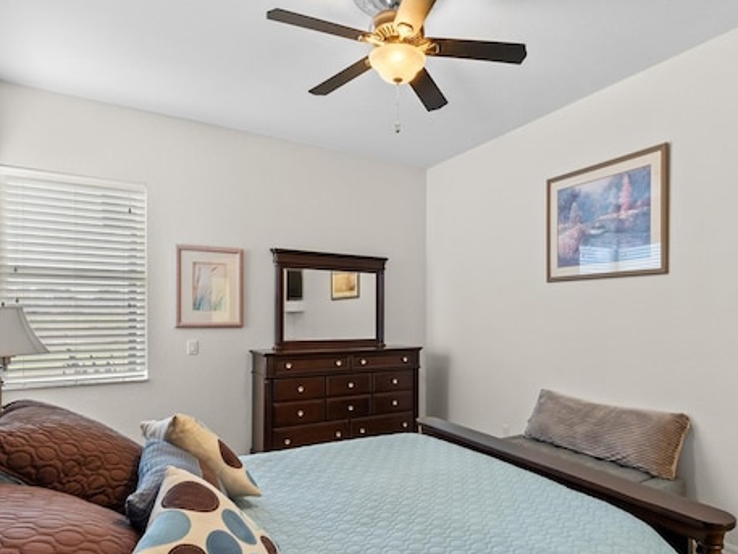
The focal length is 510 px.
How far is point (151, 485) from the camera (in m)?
1.361
